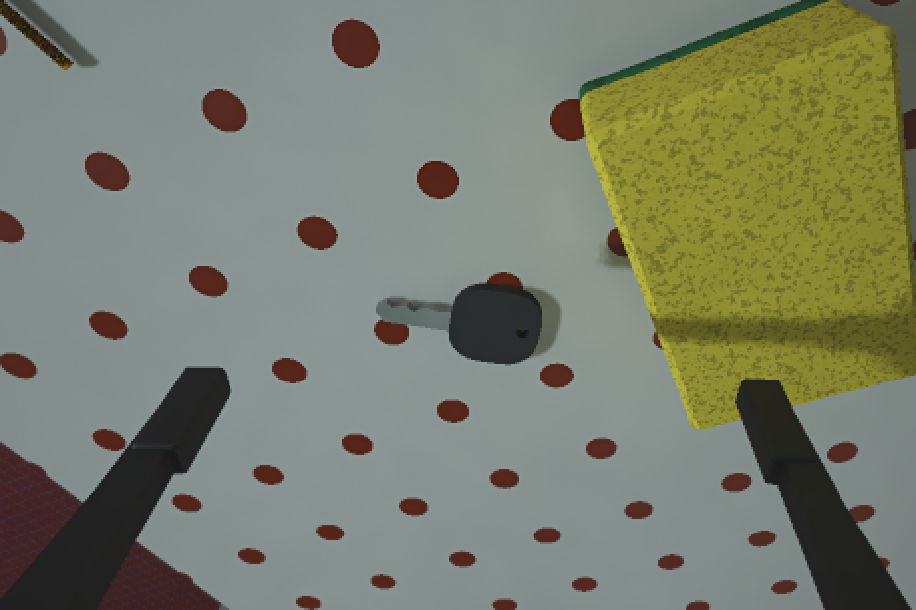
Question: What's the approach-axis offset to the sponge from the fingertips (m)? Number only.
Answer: 0.020

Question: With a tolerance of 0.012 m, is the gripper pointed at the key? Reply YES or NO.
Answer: NO

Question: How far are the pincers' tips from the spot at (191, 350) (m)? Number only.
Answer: 0.119

